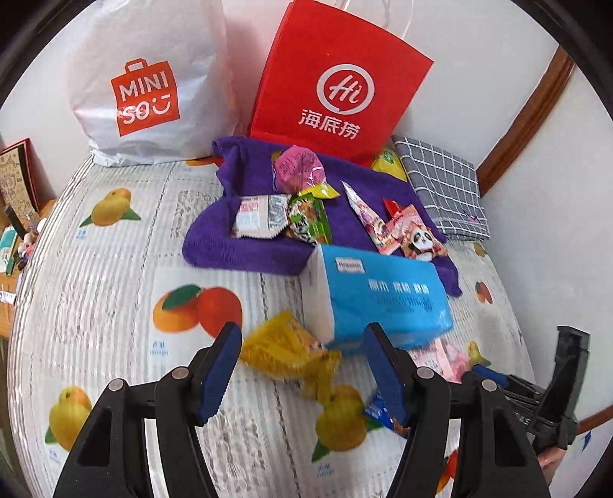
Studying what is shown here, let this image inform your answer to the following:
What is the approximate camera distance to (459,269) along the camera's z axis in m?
0.378

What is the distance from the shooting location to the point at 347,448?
0.160 metres

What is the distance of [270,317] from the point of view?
0.704 feet

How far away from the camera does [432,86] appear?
1.105ft

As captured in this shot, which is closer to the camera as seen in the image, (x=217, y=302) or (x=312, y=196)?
(x=217, y=302)

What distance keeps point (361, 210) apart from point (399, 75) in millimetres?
224

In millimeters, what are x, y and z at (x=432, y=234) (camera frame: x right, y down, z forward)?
(215, -52, 342)

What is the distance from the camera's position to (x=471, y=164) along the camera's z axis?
1.680ft

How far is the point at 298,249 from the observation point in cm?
22.4

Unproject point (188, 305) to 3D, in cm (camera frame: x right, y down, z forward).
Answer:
(-10.1, 3.5, 19.1)

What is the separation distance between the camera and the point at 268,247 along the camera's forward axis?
21.5cm

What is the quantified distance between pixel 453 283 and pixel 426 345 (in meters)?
0.134

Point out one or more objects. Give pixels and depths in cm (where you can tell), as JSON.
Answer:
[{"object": "purple towel", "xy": [249, 245], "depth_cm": 20.9}, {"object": "yellow packet", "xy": [287, 351], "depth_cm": 15.9}, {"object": "white Miniso bag", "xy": [149, 88]}, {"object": "fruit-print tablecloth", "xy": [96, 287]}, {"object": "grey checked cloth", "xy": [444, 191], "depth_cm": 45.4}, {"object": "red Hi bag", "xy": [337, 80], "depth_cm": 24.7}]

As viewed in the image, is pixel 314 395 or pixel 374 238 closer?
pixel 314 395

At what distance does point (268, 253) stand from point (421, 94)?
48.0 cm

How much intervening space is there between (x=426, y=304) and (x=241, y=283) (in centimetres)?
18.3

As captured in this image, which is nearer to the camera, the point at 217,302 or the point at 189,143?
the point at 217,302

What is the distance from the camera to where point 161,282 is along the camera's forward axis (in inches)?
7.59
